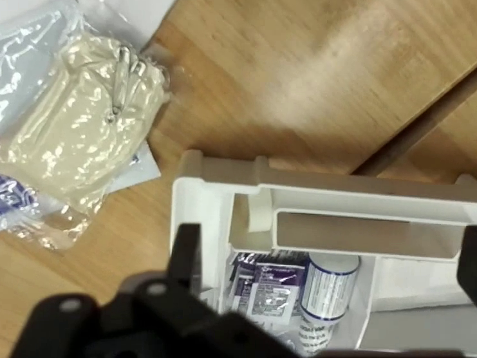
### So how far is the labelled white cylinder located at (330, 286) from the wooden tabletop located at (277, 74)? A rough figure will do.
13 cm

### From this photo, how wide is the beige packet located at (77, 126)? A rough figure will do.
6 cm

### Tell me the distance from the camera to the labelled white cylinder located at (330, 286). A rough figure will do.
29 cm

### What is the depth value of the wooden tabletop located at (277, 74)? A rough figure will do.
26 cm

